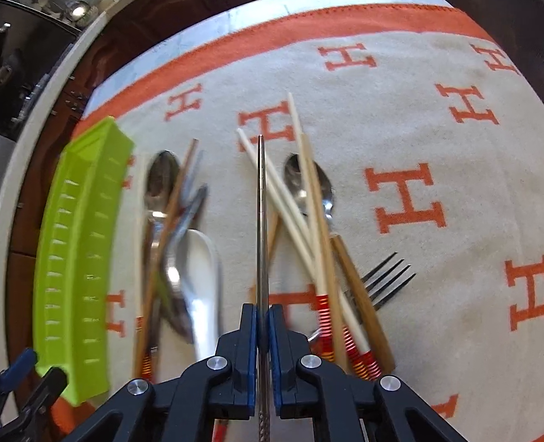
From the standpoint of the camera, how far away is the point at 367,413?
58mm

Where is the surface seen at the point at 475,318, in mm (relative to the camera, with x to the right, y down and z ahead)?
(124, 53, 109)

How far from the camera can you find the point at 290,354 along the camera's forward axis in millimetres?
79

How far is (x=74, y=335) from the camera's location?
15.8cm

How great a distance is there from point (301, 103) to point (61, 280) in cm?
33.4

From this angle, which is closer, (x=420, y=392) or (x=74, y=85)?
(x=420, y=392)

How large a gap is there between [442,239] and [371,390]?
0.11 m

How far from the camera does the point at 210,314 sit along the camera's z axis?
15.4cm

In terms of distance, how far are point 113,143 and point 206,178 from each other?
5.01 inches

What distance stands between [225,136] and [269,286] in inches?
5.13

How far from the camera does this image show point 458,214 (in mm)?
132

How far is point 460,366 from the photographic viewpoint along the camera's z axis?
0.10 meters

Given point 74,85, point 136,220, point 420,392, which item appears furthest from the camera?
point 74,85

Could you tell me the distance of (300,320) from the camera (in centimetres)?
14.6

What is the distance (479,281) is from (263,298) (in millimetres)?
132

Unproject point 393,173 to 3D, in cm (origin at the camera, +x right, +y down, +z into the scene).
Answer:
(8.0, -3.3, 15.4)

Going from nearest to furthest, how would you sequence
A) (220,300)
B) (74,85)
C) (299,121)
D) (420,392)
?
(420,392), (220,300), (299,121), (74,85)

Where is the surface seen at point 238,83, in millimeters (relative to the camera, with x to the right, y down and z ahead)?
(-31, -138, 228)

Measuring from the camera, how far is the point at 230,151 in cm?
20.3

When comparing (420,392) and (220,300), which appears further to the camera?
(220,300)

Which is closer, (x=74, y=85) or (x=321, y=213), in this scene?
(x=321, y=213)

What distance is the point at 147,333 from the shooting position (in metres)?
0.17
